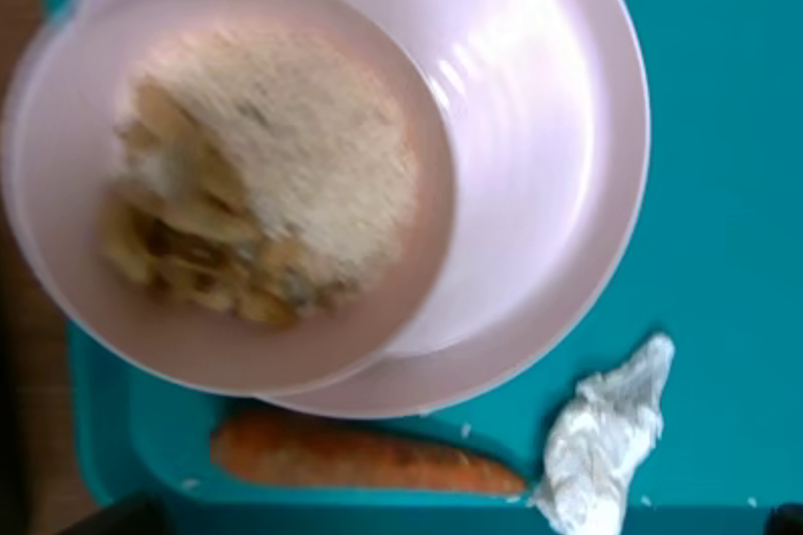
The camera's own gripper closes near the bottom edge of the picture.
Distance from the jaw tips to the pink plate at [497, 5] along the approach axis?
The pink plate at [497, 5] is 16.8 centimeters ahead.
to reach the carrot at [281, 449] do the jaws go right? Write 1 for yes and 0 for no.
0
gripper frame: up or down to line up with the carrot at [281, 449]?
In the gripper's frame, pointing straight at the carrot at [281, 449] requires the gripper to move down.
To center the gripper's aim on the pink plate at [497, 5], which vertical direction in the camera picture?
Go up to aim at the pink plate at [497, 5].
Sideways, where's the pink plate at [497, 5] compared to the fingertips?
Looks like 1.0 centimeters to the right.
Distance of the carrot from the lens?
About 23.1 centimeters from the camera.
